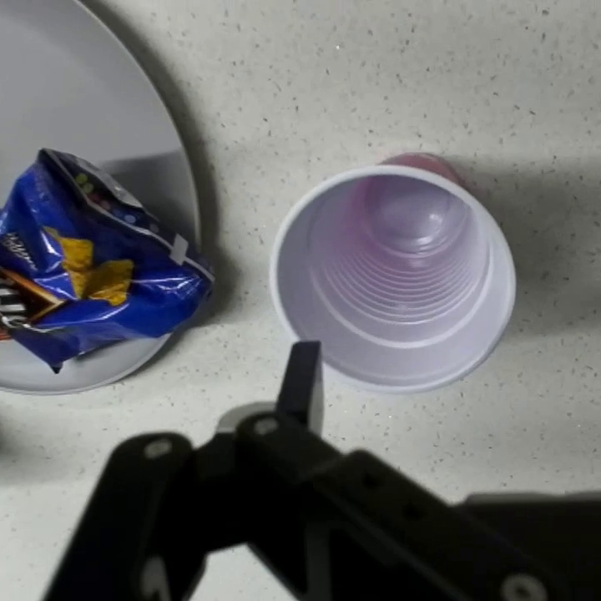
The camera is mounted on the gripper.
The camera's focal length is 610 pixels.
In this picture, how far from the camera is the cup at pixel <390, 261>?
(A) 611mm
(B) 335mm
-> (B) 335mm
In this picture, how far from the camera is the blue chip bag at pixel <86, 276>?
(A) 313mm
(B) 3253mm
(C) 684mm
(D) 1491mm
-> (A) 313mm
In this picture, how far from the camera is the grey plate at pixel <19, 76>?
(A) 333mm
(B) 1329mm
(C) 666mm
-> (A) 333mm
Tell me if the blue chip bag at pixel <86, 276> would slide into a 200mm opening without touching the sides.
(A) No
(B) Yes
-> (B) Yes
